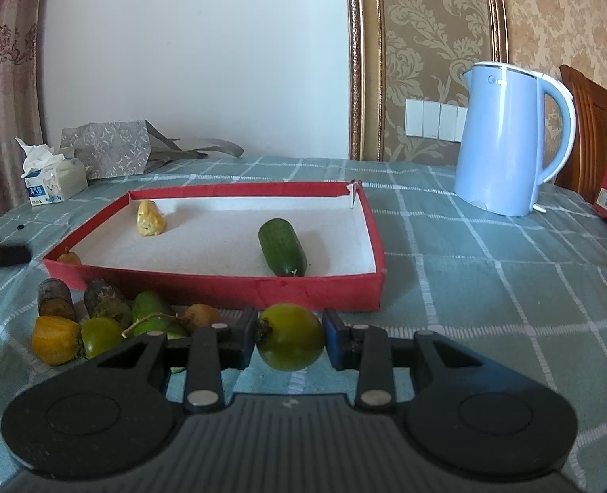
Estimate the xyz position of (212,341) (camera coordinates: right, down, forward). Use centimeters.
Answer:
(-2.7, 2.9, 8.2)

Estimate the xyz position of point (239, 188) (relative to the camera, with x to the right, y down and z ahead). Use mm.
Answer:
(-81, -74, 366)

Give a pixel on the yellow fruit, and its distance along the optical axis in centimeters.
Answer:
(151, 223), 30.5 centimeters

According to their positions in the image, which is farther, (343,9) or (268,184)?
(343,9)

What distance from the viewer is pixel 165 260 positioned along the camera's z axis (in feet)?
0.883

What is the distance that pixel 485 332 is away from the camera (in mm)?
186

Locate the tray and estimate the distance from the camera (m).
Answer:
[219,285], 0.202 m

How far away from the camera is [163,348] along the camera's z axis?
0.078m

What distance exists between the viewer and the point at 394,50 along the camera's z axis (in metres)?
0.551

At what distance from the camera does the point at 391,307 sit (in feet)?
0.718

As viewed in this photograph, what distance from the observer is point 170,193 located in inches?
14.55

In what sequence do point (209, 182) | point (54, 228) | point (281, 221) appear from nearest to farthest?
1. point (281, 221)
2. point (54, 228)
3. point (209, 182)

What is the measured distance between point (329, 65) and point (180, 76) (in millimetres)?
441

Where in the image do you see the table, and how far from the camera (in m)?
(477,291), 0.228 m

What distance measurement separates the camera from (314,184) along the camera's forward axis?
0.360 meters

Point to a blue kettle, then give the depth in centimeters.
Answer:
[504, 137], 34.6 centimeters

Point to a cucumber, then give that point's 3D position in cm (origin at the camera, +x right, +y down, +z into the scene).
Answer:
(283,247), at (-1.7, 0.1, 24.0)

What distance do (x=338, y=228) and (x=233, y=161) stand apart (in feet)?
1.269

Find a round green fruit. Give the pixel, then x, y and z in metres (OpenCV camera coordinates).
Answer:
(291, 337), at (-0.005, 0.037, 0.117)

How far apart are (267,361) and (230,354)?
3.8cm

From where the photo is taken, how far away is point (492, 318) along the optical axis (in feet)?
0.649

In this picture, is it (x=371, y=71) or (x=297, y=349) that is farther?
(x=371, y=71)

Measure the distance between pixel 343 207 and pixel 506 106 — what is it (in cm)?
30.2
